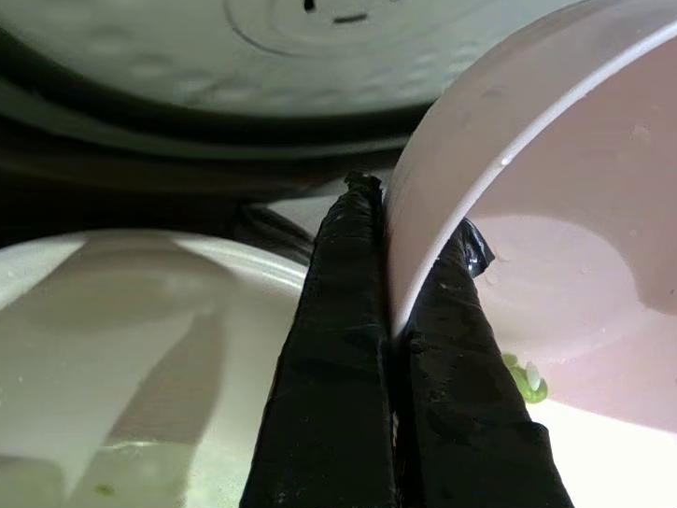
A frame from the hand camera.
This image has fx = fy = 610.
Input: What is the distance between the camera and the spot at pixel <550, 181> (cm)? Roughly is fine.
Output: 16
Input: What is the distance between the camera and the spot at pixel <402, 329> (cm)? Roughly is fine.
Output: 10
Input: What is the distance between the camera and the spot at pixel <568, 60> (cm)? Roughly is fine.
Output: 9
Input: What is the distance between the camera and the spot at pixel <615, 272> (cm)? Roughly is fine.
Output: 17
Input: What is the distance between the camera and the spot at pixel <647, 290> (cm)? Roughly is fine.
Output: 18
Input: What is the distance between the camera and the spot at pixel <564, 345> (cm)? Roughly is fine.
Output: 19
